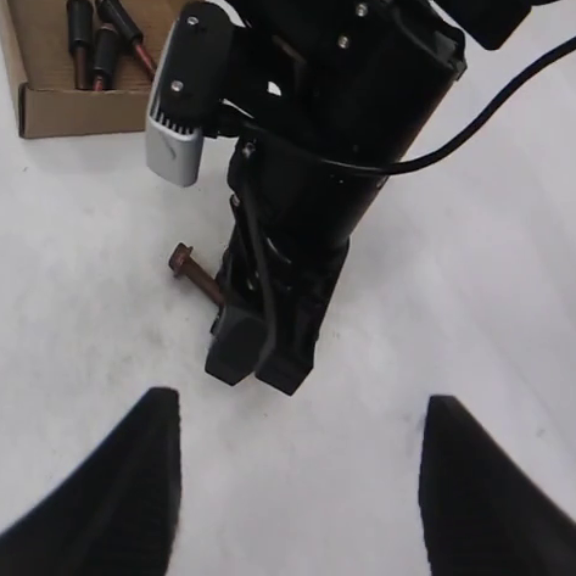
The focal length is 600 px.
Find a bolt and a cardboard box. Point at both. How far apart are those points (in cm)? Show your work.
Bolt: pixel (182, 264), depth: about 33.4 cm
Cardboard box: pixel (49, 106), depth: about 33.8 cm
Gap in the image plane: about 11.5 cm
Depth gap = 33.8 - 33.4 = 0.4 cm
Total distance = sqrt(gap in the image plane^2 + depth gap^2) = sqrt(11.5^2 + 0.4^2) = 11.5 cm
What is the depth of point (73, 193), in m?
0.352
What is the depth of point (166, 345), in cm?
32.9
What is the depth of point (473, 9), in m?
0.224
